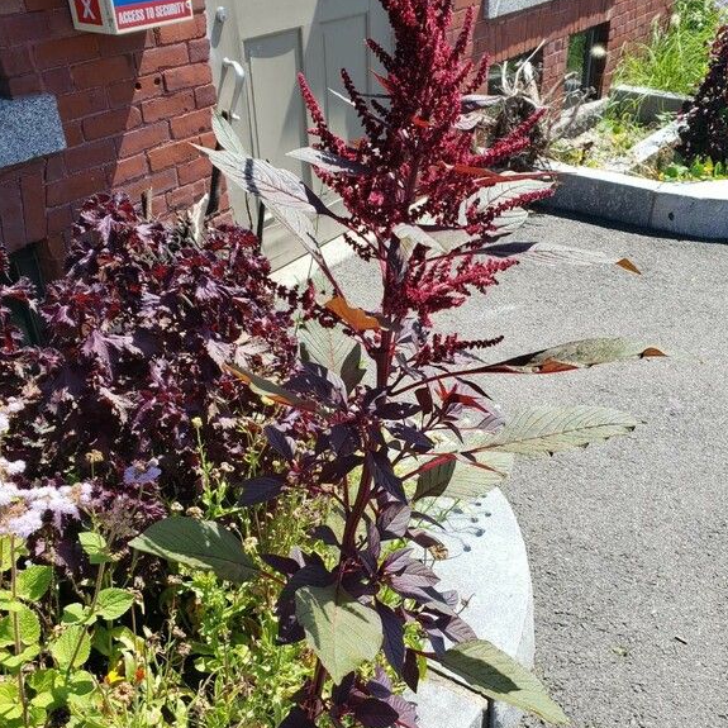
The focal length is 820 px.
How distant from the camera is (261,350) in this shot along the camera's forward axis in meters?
2.54

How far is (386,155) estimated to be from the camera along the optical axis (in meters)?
1.47

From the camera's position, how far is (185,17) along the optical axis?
3718 mm

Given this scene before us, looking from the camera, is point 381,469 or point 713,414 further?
point 713,414

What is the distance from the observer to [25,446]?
2.46 meters

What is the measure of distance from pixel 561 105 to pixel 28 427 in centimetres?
628

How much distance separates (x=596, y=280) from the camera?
18.2 ft

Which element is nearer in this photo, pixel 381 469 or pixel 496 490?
pixel 381 469

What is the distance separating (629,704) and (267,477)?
153 cm

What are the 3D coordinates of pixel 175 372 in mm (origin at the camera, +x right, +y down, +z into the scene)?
(-560, 26, 2451)

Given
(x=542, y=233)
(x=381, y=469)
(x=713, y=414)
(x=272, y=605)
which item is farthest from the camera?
(x=542, y=233)

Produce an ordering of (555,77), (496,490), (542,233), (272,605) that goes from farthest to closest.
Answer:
(555,77), (542,233), (496,490), (272,605)

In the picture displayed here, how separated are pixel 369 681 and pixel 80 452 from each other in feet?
3.50

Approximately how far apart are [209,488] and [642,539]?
5.93 ft

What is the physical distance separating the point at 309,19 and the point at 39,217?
230 centimetres

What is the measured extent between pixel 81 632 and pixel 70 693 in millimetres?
128

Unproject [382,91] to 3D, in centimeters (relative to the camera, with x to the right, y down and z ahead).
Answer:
(13, -184, 557)

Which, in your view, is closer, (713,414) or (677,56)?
(713,414)

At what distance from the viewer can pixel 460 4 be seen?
19.4ft

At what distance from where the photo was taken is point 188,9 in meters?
3.71

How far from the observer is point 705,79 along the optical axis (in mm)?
6919

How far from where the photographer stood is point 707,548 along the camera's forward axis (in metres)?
3.25

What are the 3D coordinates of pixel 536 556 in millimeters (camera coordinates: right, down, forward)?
(673, 752, 3214)
